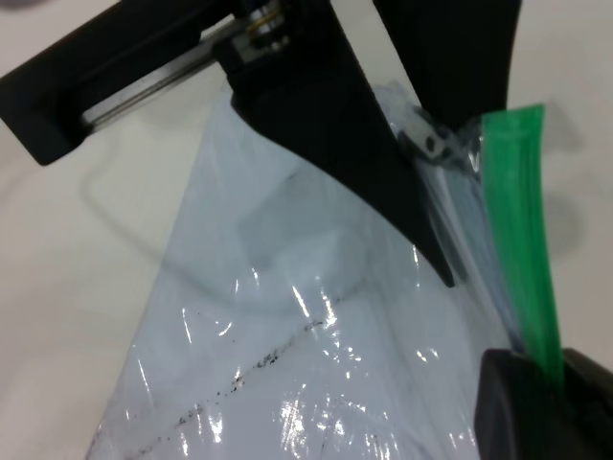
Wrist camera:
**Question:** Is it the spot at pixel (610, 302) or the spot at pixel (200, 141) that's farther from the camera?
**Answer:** spot at pixel (200, 141)

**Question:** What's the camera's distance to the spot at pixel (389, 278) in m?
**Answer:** 0.269

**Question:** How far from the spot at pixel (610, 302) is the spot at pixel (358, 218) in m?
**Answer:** 0.112

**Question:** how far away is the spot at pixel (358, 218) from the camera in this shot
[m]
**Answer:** 0.279

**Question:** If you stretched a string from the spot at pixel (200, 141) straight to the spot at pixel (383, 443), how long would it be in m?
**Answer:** 0.174

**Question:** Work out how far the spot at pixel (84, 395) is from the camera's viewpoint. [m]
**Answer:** 0.285

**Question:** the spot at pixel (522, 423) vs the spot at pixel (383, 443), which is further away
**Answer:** spot at pixel (383, 443)

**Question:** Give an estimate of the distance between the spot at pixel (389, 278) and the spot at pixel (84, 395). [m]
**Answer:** 0.157

